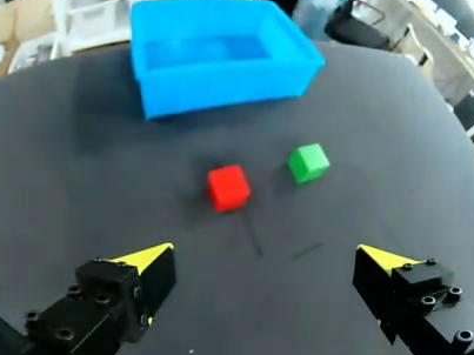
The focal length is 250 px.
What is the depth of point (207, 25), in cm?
34.6
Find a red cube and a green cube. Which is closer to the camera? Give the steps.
Red cube: pixel (228, 187), depth ≈ 21.9 cm
Green cube: pixel (307, 162), depth ≈ 26.1 cm
Comparison: 21.9 < 26.1
Closer to the camera: red cube
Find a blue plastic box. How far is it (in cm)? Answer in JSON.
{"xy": [202, 52], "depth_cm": 34.0}
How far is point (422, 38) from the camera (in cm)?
221.9
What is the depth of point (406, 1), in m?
1.765
